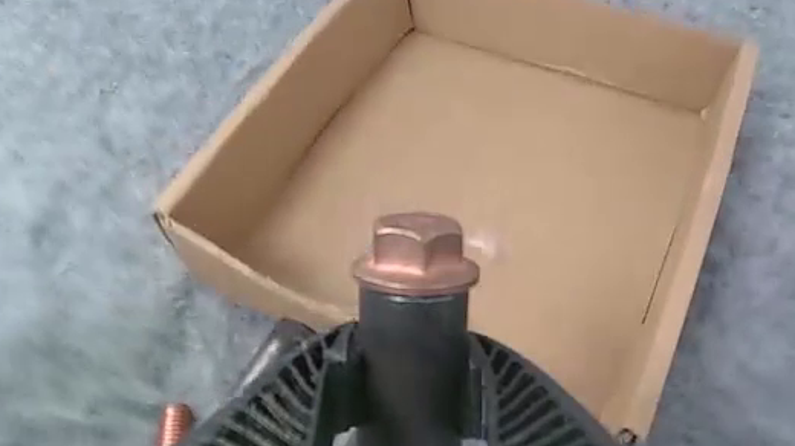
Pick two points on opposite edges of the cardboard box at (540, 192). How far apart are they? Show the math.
Physical span ≈ 16.4 cm
Edges: (243, 99), (706, 244)
Apparent span = √((706 - 243)² + (244 - 99)²) = 485 px
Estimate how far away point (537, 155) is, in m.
0.278
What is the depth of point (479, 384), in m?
0.117
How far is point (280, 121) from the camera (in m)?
0.263
